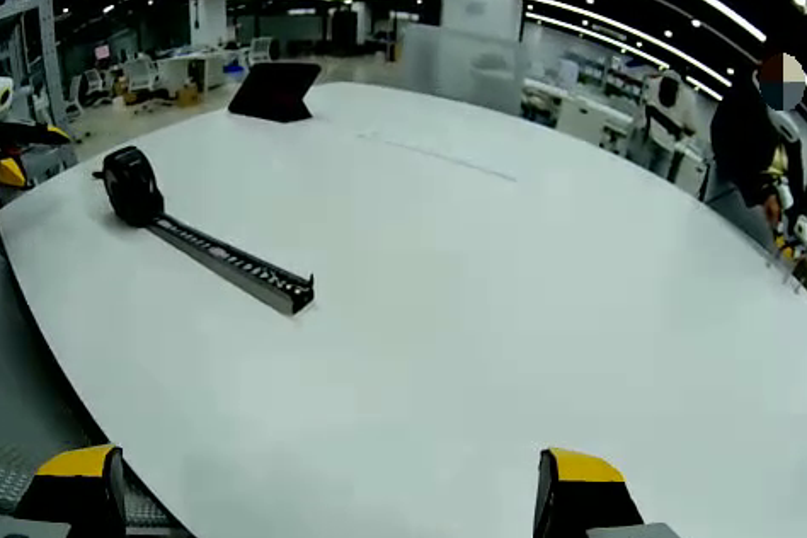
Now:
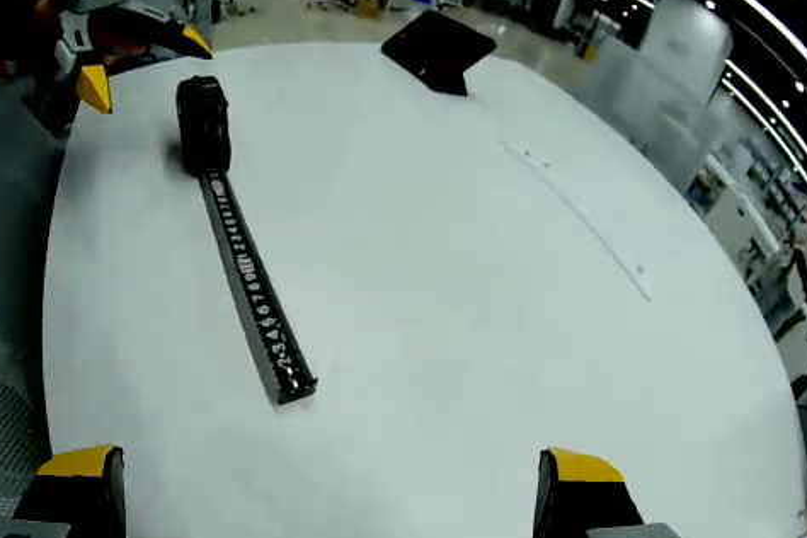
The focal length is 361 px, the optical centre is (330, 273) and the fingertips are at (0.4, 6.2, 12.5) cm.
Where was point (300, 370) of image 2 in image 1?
[297, 284]
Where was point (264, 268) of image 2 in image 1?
[232, 248]
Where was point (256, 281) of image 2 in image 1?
[231, 256]
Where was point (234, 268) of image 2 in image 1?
[209, 258]
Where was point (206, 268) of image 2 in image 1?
[186, 269]
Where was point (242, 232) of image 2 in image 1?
[202, 237]
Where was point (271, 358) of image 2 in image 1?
[271, 288]
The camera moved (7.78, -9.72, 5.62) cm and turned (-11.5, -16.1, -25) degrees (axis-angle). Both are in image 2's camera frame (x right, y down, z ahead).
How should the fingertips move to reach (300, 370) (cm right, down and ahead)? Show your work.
In image 1: (297, 284)
Lens distortion: small
Without the rotation = (297, 284) rotated by (11.5, 16.1, 25) degrees = (411, 219)
Disparity in y = 219 - 370 = -151 px
Pixels from centre = 219 - 273 = -54 px
Depth = (focal length * move down - pixels from centre * move ahead) / disparity = (361 * (-9.72) - (-54) * 5.62) / (-151) = (-3508.92 - (-303.48)) / (-151) = -3205.44 / (-151) = 21.2 cm
Right of the camera: about -1.8 cm
Down from the camera: about 5.9 cm
From the fingertips = (right, down, depth) - fingertips = (-1.8, 5.9, 21.2) - (0.4, 6.2, 12.5) = (-2.2, -0.3, 8.7) cm
Between the fingers? no
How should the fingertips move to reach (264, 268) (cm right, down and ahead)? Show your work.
In image 1: (232, 248)
Lens distortion: small
Without the rotation = (232, 248) rotated by (11.5, 16.1, 25) degrees = (367, 159)
Disparity in y = 159 - 268 = -109 px
Pixels from centre = 159 - 273 = -114 px
Depth = (focal length * move down - pixels from centre * move ahead) / disparity = (361 * (-9.72) - (-114) * 5.62) / (-109) = (-3508.92 - (-640.68)) / (-109) = -2868.24 / (-109) = 26.3 cm
Right of the camera = (x - centre x) * depth / focal length = (264 - 330) * 26.3 / 361 = -4.8 cm
Down from the camera = (y - centre y) * depth / focal length = (268 - 273) * 26.3 / 361 = -0.4 cm
From the fingertips = (right, down, depth) - fingertips = (-4.8, -0.4, 26.3) - (0.4, 6.2, 12.5) = (-5.2, -6.6, 13.8) cm
Between the fingers? no
